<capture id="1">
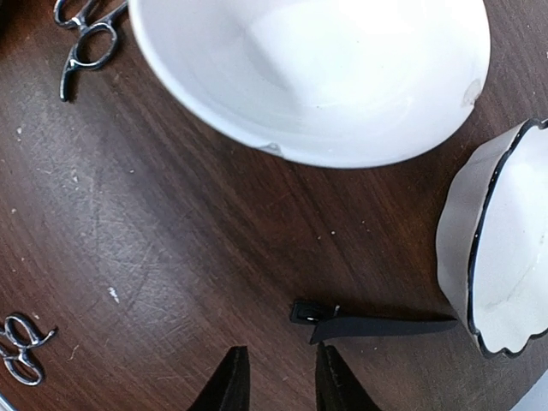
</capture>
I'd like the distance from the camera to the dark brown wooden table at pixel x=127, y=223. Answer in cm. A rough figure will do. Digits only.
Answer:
13
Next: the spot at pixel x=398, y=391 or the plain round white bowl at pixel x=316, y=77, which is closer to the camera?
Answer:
plain round white bowl at pixel x=316, y=77
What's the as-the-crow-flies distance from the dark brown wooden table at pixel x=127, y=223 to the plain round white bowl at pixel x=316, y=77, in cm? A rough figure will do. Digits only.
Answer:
11
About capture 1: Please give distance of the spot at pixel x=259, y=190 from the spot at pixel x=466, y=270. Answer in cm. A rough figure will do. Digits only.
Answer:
10
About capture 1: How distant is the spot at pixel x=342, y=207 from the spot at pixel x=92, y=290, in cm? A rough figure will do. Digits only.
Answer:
14
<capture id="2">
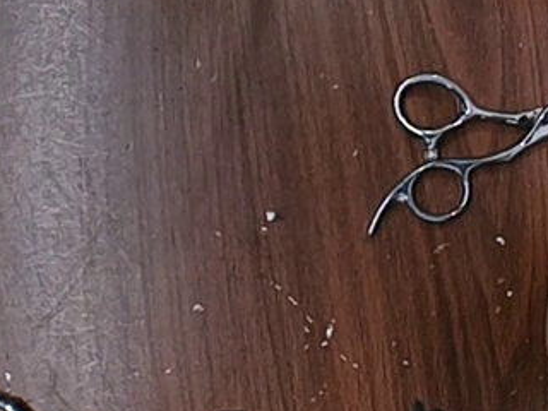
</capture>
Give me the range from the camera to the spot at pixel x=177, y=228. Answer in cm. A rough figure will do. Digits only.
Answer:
22
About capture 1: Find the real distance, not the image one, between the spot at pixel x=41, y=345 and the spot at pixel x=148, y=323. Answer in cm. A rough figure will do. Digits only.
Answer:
9
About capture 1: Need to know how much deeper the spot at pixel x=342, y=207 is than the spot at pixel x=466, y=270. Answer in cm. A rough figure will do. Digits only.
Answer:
3
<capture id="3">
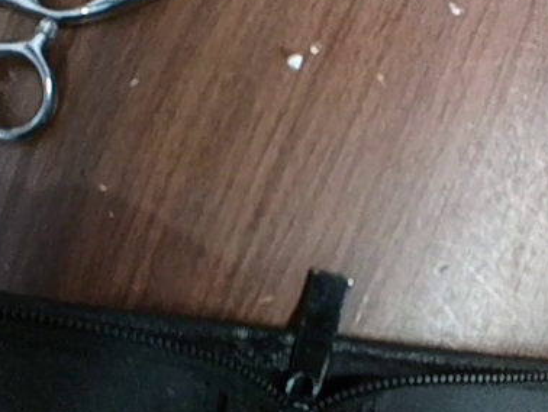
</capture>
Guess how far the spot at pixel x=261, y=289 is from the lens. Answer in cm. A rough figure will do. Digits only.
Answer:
11
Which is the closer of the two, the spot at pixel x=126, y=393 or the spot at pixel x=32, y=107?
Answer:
spot at pixel x=126, y=393
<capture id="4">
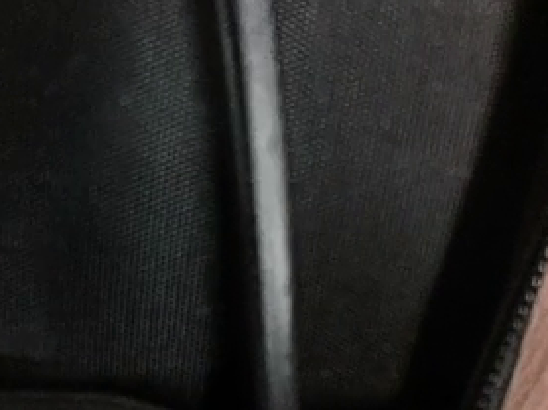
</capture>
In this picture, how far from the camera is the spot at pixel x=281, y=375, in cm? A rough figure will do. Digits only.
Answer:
7
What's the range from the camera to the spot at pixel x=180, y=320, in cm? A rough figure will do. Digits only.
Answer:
7
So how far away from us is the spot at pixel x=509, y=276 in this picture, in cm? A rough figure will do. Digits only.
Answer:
7
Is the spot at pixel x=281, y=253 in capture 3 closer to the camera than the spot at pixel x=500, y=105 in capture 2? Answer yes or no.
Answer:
Yes
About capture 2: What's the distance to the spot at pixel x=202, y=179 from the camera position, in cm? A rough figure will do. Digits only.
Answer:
22
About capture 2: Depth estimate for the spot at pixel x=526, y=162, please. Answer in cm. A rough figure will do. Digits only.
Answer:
22
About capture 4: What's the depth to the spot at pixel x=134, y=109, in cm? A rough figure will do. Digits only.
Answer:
7
